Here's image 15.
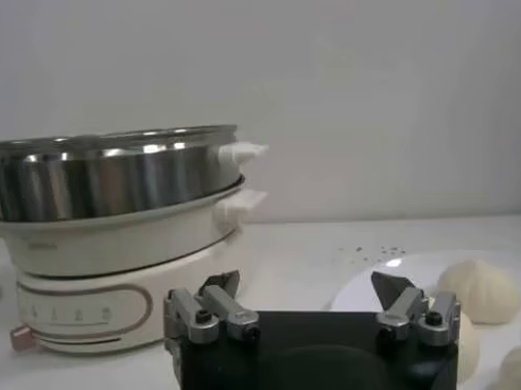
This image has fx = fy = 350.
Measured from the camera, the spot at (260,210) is 77.1 centimeters away.
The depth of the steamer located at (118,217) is 32.3 centimeters.
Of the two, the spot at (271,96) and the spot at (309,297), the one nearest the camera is the spot at (309,297).
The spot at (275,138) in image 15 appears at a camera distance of 72.1 centimeters.
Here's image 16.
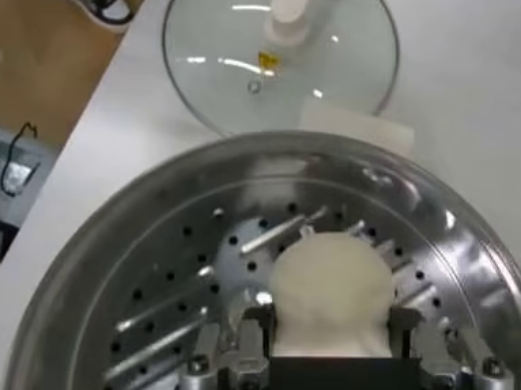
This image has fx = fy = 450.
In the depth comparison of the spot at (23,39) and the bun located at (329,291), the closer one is the bun located at (329,291).
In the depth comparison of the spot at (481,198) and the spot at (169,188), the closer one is the spot at (169,188).
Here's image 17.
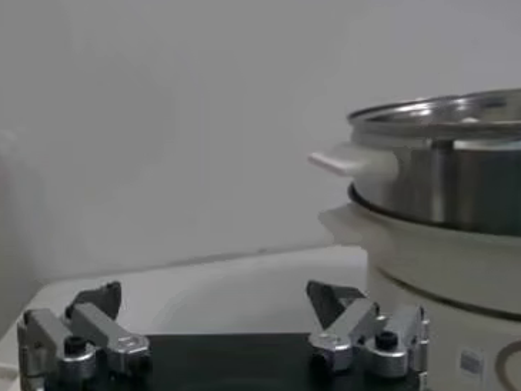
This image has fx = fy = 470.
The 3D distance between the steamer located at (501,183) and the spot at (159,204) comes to 50.0 centimeters.
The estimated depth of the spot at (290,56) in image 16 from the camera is 53.5 centimeters.
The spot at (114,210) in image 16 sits 26.0 centimeters from the camera.
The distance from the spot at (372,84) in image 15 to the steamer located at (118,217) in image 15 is 52.6 centimeters.
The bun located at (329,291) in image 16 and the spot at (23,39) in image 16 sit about 150.0 centimeters from each other.
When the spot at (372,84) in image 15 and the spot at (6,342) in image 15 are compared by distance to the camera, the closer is the spot at (6,342) in image 15.
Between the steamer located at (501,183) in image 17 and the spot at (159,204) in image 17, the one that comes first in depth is the steamer located at (501,183) in image 17.
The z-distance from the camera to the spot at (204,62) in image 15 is 72.1 centimeters.
